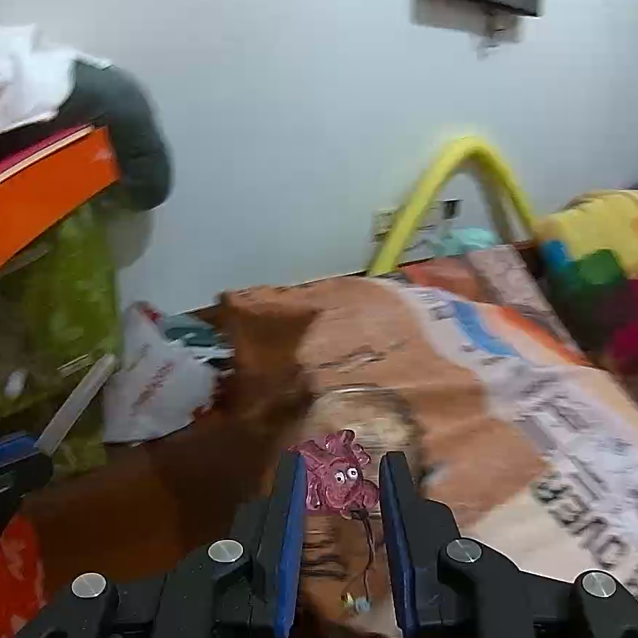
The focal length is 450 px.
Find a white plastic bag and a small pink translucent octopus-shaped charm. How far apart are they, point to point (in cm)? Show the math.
White plastic bag: pixel (158, 386), depth ~ 93.7 cm
Small pink translucent octopus-shaped charm: pixel (339, 486), depth ~ 12.5 cm
Gap in the image plane ~ 39.5 cm
Depth gap = 93.7 - 12.5 = 81.2 cm
Straight-line distance = sqrt(gap in the image plane**2 + depth gap**2) = sqrt(39.5**2 + 81.2**2) = 90.3 cm
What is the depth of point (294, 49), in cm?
87.8
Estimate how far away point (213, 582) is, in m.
0.07
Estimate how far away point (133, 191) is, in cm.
82.2
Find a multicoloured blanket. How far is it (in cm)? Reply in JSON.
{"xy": [447, 363], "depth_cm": 49.2}
